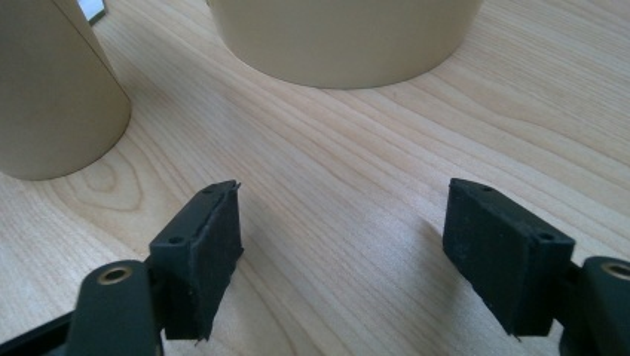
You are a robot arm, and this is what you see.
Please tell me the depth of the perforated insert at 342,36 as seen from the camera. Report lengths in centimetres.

11.9 centimetres

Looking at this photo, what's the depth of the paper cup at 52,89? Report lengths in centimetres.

9.7 centimetres

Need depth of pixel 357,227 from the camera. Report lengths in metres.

0.109 metres

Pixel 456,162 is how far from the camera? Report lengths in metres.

0.122 metres

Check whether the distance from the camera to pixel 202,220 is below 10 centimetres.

yes

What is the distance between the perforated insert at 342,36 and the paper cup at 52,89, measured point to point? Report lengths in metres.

0.096 metres

